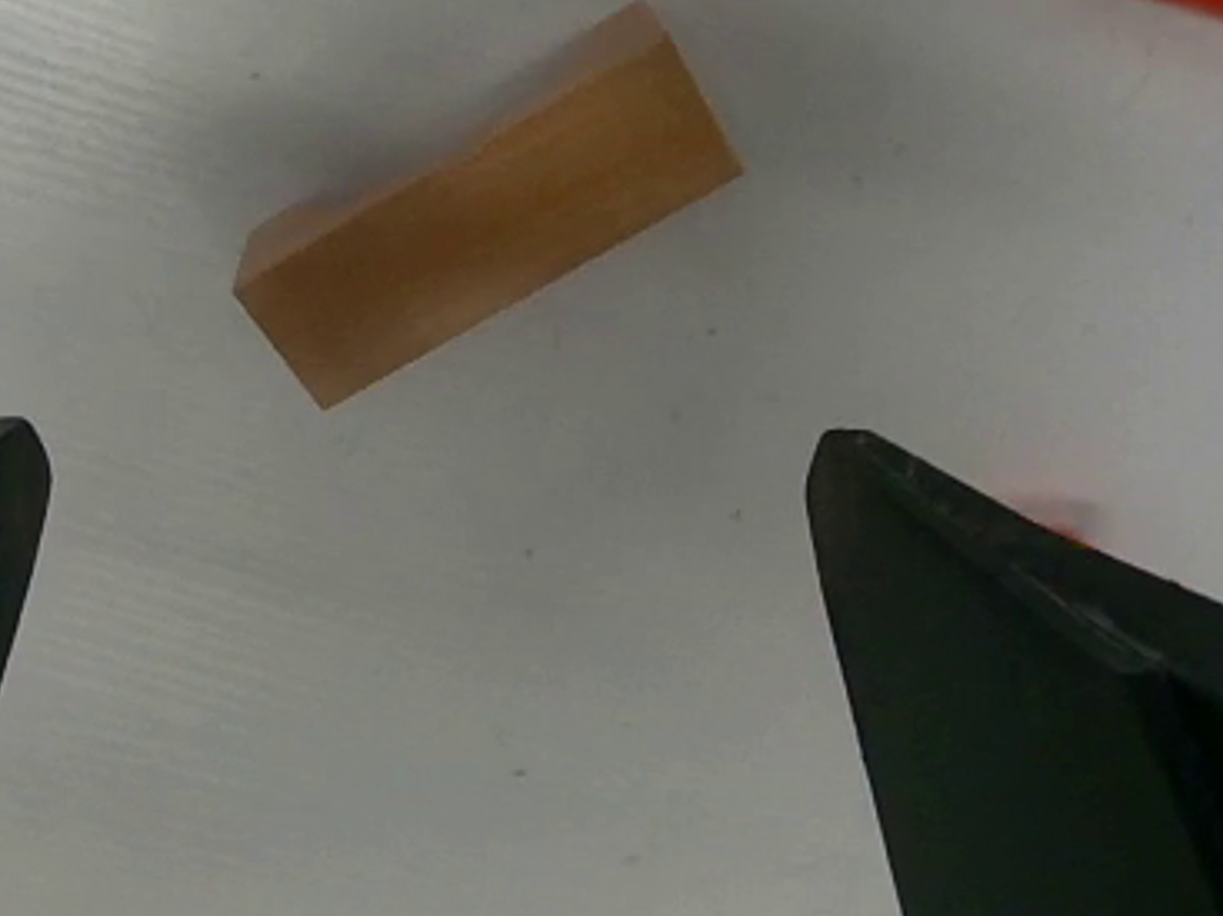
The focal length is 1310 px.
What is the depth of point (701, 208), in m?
0.218
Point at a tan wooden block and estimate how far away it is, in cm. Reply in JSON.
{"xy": [358, 284], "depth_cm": 19.4}
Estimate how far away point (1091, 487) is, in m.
0.244
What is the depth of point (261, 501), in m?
0.238
